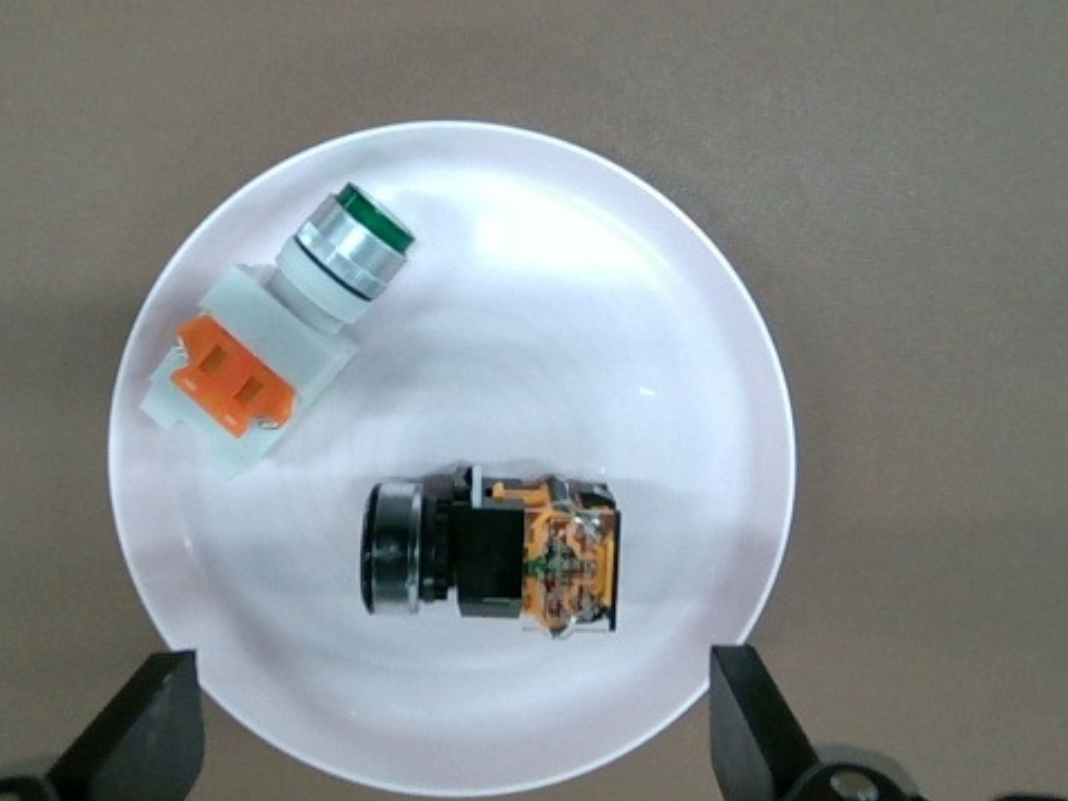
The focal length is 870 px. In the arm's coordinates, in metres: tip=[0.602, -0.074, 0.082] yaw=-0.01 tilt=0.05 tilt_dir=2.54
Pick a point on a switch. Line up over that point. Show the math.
Switch: pixel (489, 553)
Spot straight below the gripper: (477, 558)
Gap right in the picture ≈ 0.003 m
Gap up in the picture ≈ 0.001 m
Picture right, in the arm's axes = (cos(yaw), sin(yaw)) = (cos(-0.01), sin(-0.01)) = (1.000, -0.010)
Picture up, in the arm's axes = (-sin(yaw), cos(yaw)) = (0.010, 1.000)
Move = gap right × picture right + gap up × picture up = 0.003 × (1.000, -0.010) + 0.001 × (0.010, 1.000) = (0.003, 0.001) m
Target = tip + move = (0.602, -0.074) + (0.003, 0.001) = (0.605, -0.073) m
Distance to move = √(0.003² + 0.001²) = 0.003 m
Already lined up (within 0.02 m)? 0.003 < 0.02, so yes
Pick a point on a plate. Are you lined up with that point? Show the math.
Plate: pixel (686, 345)
Spot straight below the gripper: (477, 558)
Gap right in the picture ≈ 0.057 m
Gap up in the picture ≈ 0.053 m
Picture right, in the arm's axes = (cos(yaw), sin(yaw)) = (cos(-0.01), sin(-0.01)) = (1.000, -0.010)
Picture up, in the arm's axes = (-sin(yaw), cos(yaw)) = (0.010, 1.000)
Move = gap right × picture right + gap up × picture up = 0.057 × (1.000, -0.010) + 0.053 × (0.010, 1.000) = (0.058, 0.052) m
Target = tip + move = (0.602, -0.074) + (0.058, 0.052) = (0.660, -0.022) m
Distance to move = √(0.058² + 0.052²) = 0.078 m
Lined up (within 0.02 m)? 0.078 ≥ 0.02, so no
